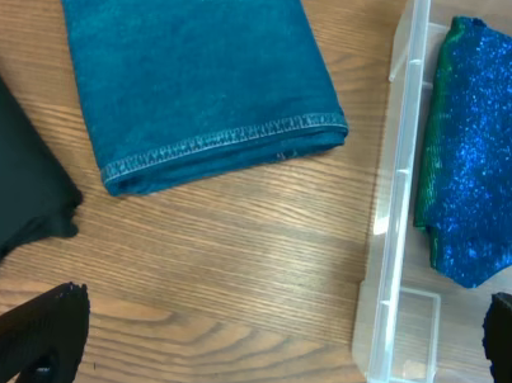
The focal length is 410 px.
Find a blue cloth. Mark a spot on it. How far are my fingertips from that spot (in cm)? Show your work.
Where the fingertips would meet: at (280, 307), depth ≈ 9.5 cm
Blue cloth: at (208, 97), depth ≈ 34.6 cm
Forward = object depth - fingertip depth = 34.6 - 9.5 = 25.1 cm
Right of the fingertips ≈ -6.2 cm
Down from the fingertips ≈ -8.8 cm
Straight-line distance = √(forward² + right² + down²) = √(25.1² + (-6.2)² + (-8.8)²) = 27.3 cm
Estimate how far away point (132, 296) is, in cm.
35.1
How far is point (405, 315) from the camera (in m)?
0.360
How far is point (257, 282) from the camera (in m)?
0.361
